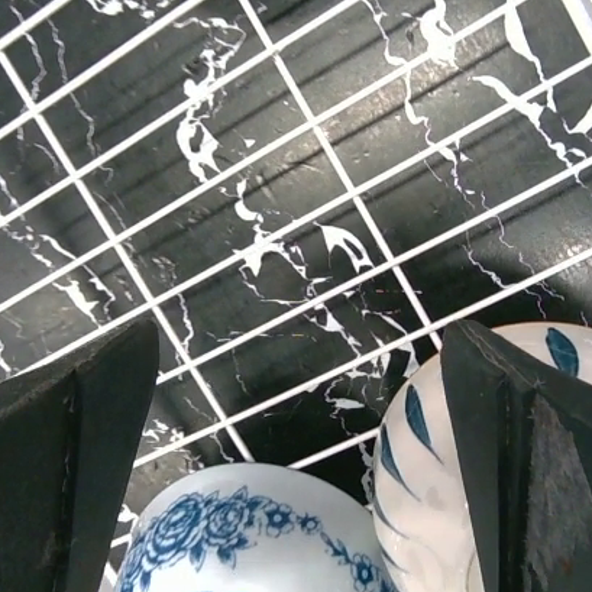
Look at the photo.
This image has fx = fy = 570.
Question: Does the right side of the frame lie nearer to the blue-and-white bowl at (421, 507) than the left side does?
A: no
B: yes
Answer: B

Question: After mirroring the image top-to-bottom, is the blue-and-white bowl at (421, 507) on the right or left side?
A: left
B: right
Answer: B

